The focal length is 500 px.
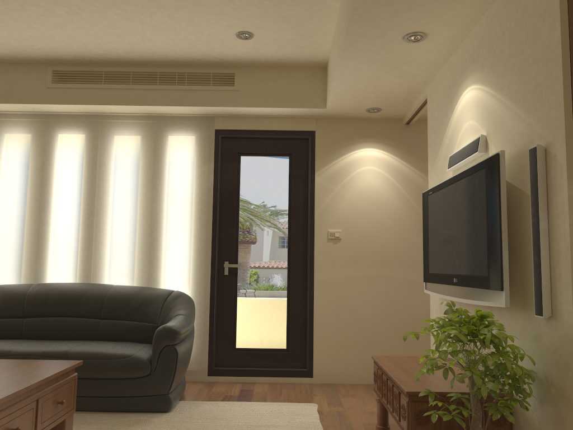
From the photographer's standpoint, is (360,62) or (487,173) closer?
(487,173)

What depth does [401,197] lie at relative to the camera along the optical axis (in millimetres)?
4928

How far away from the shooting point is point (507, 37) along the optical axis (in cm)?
261

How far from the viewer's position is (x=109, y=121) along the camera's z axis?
4.98 metres

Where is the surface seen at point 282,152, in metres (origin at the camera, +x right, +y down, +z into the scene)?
(-0.04, -0.63, 5.00)

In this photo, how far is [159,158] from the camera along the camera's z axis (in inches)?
195

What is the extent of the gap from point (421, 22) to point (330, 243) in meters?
2.38

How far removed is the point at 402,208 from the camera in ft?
16.1

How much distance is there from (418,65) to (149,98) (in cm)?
250

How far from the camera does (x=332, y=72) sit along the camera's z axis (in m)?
4.10

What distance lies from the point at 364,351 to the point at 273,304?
3.23ft

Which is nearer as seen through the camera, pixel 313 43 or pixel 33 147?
pixel 313 43

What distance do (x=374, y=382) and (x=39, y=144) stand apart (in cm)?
391

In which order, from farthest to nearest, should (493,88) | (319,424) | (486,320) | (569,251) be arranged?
(319,424)
(493,88)
(486,320)
(569,251)

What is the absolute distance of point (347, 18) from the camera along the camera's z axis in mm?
3099

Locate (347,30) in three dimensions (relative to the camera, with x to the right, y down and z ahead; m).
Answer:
(0.39, -1.17, 3.15)

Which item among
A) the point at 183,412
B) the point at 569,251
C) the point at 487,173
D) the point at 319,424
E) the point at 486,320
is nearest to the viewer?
the point at 569,251

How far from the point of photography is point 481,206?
264 cm

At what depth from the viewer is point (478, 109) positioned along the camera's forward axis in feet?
9.82

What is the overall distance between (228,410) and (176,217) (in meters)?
1.94

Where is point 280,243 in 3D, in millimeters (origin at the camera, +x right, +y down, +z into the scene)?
(-64, 281, 4933)

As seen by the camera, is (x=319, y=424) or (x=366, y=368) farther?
(x=366, y=368)

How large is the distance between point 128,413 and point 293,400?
1.31 metres
